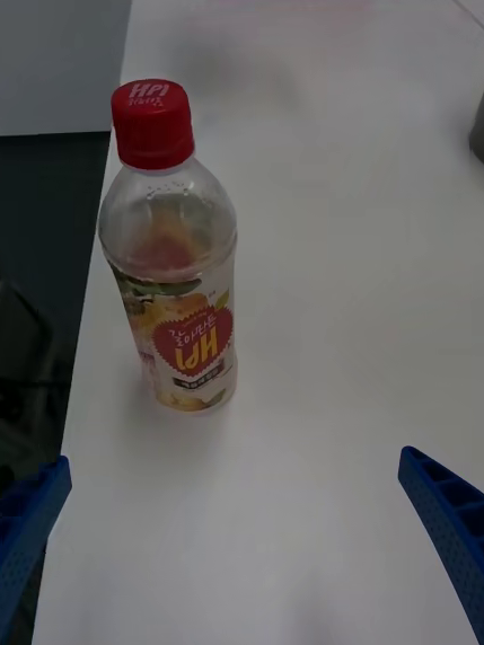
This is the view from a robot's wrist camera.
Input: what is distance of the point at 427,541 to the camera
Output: 260 millimetres
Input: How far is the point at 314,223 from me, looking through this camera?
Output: 439 millimetres
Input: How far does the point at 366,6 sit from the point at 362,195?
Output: 569 millimetres
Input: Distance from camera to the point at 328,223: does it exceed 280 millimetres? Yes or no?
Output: Yes
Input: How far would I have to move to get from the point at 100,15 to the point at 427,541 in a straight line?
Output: 1894 millimetres
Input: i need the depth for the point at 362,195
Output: 473 millimetres
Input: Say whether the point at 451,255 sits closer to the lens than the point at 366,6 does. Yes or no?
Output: Yes
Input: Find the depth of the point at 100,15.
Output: 1578 millimetres
